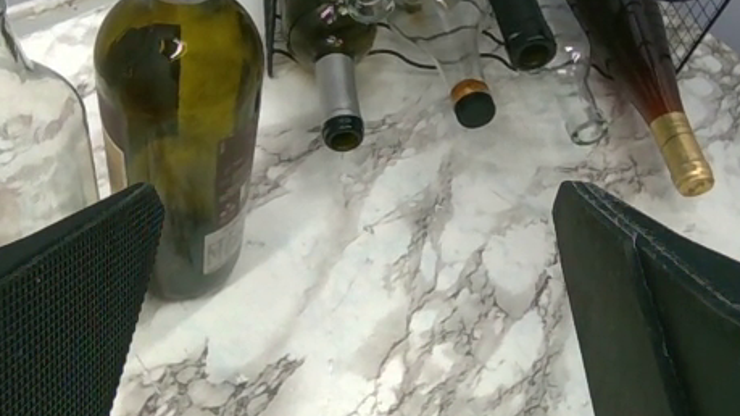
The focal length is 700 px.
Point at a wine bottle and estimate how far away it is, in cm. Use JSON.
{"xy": [613, 4], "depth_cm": 61.6}
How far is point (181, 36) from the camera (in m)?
0.283
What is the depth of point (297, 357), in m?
0.419
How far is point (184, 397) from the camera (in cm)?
39.0
